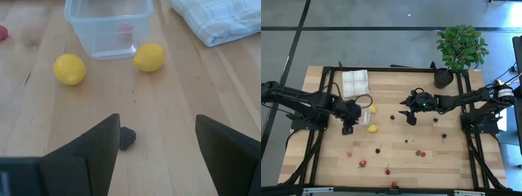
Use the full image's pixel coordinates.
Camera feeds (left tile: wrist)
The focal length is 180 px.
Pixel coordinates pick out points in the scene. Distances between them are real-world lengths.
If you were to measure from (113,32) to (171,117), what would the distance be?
14.5 centimetres

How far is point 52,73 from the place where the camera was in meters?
0.29

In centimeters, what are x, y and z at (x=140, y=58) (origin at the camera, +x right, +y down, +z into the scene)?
(1.6, -5.9, 26.0)

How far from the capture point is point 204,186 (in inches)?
7.23

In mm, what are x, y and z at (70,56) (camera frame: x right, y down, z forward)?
(-86, -59, 258)

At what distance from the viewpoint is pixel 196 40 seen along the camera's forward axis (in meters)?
0.33

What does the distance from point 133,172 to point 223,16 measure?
0.991 feet

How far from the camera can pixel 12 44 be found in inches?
13.55

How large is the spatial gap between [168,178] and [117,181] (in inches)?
2.16

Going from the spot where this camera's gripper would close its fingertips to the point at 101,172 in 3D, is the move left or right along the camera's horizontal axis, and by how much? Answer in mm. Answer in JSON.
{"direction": "left", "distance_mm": 31}

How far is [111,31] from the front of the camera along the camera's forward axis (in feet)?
0.83

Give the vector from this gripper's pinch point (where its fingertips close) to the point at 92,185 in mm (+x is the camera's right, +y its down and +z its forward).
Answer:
(-32, 16, -37)

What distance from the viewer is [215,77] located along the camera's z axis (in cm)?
27.2

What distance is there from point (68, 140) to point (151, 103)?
11.7 centimetres

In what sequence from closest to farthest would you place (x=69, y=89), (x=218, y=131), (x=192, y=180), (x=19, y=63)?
(x=218, y=131) → (x=192, y=180) → (x=69, y=89) → (x=19, y=63)

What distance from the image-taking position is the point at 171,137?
21.8 centimetres

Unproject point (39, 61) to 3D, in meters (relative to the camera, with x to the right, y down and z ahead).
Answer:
(-0.156, -0.063, 0.314)

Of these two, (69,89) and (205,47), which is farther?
(205,47)

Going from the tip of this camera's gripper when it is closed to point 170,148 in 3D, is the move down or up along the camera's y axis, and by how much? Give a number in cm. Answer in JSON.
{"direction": "down", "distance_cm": 4.2}

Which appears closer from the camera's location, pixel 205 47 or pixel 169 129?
pixel 169 129

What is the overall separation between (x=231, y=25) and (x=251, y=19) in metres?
0.04

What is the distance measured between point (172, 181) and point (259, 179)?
5.92 inches

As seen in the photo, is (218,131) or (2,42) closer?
(218,131)

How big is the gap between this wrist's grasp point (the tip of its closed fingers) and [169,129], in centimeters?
12.3

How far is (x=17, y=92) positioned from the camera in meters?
0.27

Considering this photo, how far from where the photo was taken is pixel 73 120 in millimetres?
241

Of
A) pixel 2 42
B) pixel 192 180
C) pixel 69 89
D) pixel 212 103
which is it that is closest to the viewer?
pixel 192 180
